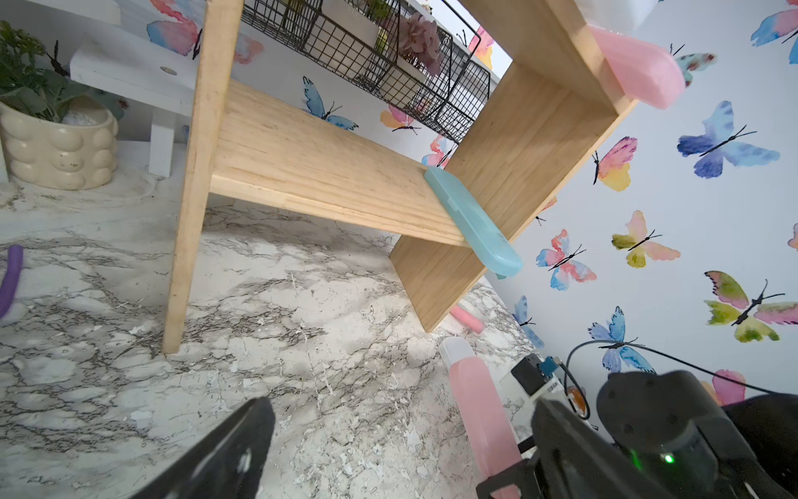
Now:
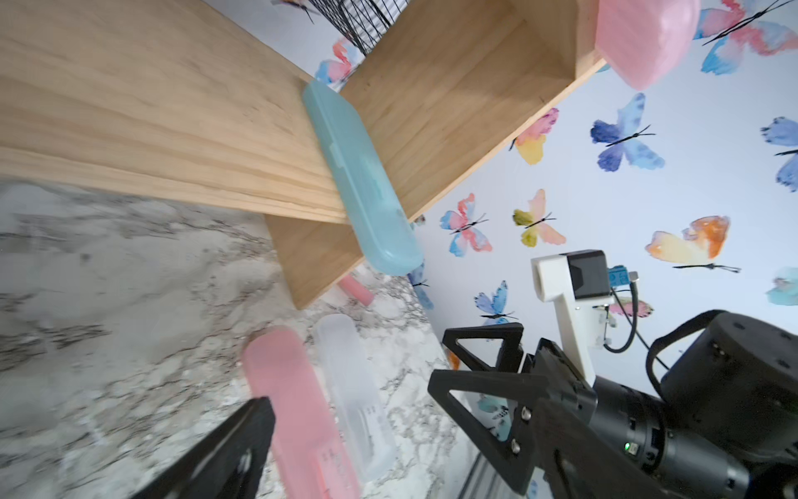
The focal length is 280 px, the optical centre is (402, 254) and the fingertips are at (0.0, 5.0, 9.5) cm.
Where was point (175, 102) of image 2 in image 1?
[378, 188]
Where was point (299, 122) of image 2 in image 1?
[427, 191]
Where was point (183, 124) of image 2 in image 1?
[383, 196]
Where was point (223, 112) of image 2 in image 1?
[395, 190]
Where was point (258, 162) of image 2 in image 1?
[415, 211]
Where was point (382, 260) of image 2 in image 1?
[496, 262]
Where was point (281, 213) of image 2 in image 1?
[429, 238]
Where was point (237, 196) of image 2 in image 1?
[411, 227]
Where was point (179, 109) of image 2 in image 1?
[380, 190]
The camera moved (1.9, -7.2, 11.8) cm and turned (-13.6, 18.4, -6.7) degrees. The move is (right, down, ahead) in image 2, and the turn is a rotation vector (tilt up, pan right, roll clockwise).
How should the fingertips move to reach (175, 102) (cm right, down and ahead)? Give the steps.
Match in image 1: (378, 188)
Lens distortion: small
Corrected for the turn = (378, 188) rotated by (13.6, -18.4, 6.7) degrees = (288, 94)
Parallax in x = 288 - 175 = 113 px
Pixels from centre = 288 - 402 = -114 px
Depth = (focal length * move right - pixels from centre * move ahead) / parallax = (280 * 1.9 - (-114) * 11.8) / 113 = (532 - (-1345.2)) / 113 = 1877.2 / 113 = 16.6 cm
Right of the camera ~ -13.5 cm
Down from the camera ~ -8.5 cm
From the fingertips = (right, down, depth) - fingertips = (-13.5, -8.5, 16.6) - (0.0, 5.0, 9.5) = (-13.5, -13.5, 7.1) cm
Between the fingers? no
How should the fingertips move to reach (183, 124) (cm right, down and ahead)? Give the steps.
Match in image 1: (383, 196)
Lens distortion: small
Corrected for the turn = (383, 196) rotated by (13.6, -18.4, 6.7) degrees = (294, 105)
Parallax in x = 294 - 183 = 111 px
Pixels from centre = 294 - 402 = -108 px
Depth = (focal length * move right - pixels from centre * move ahead) / parallax = (280 * 1.9 - (-108) * 11.8) / 111 = (532 - (-1274.4)) / 111 = 1806.4 / 111 = 16.3 cm
Right of the camera ~ -12.9 cm
Down from the camera ~ -7.1 cm
From the fingertips = (right, down, depth) - fingertips = (-12.9, -7.1, 16.3) - (0.0, 5.0, 9.5) = (-12.9, -12.1, 6.8) cm
Between the fingers? no
